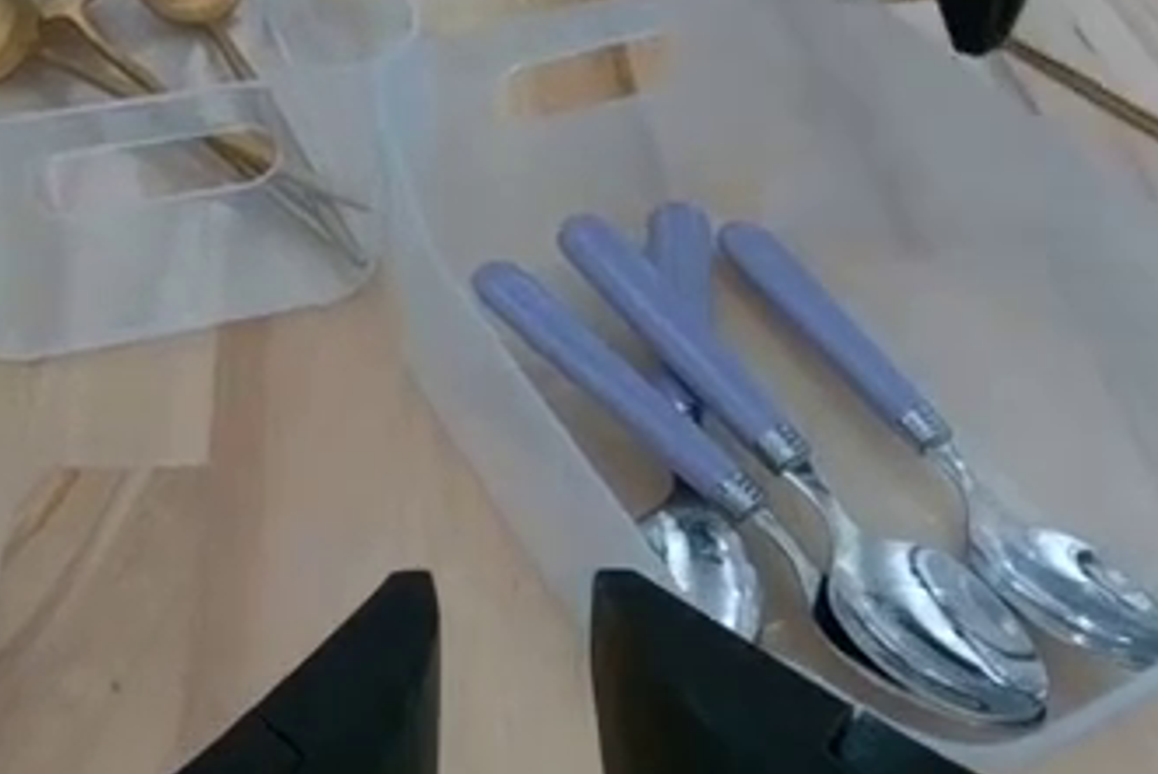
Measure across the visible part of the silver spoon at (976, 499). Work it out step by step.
Real span: about 14.4 cm
Endpoints: (745, 279), (1148, 663)
Apparent span = sqrt((1148 - 745)^2 + (663 - 279)^2) = 557 px
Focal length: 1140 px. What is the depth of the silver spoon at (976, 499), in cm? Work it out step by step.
Depth = focal length * real span / apparent span = 1140 * 14.4 / 557 = 29.5 cm
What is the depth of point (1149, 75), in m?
0.440
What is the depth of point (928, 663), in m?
0.254
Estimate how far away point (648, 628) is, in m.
0.092
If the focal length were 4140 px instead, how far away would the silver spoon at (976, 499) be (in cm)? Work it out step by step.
Depth = focal length * real span / apparent span = 4140 * 14.4 / 557 = 107.0 cm
